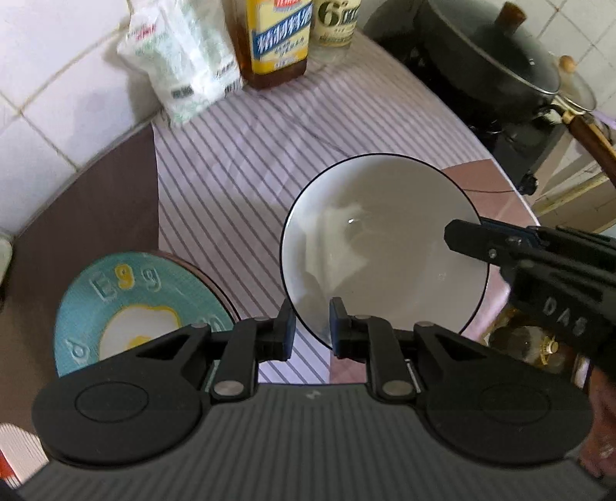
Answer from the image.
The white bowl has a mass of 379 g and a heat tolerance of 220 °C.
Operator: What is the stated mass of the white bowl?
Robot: 379 g
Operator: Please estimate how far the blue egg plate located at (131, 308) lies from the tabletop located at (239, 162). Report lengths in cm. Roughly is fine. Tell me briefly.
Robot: Estimated: 18 centimeters.
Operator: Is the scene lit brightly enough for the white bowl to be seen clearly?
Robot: Yes, it is clearly visible.
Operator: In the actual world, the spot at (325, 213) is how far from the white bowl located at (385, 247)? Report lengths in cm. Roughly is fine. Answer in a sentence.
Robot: They're about 5 centimeters apart.
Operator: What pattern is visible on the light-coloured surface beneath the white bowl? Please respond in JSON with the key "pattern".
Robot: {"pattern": "stripes"}
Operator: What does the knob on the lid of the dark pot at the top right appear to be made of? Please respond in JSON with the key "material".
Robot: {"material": "wood"}
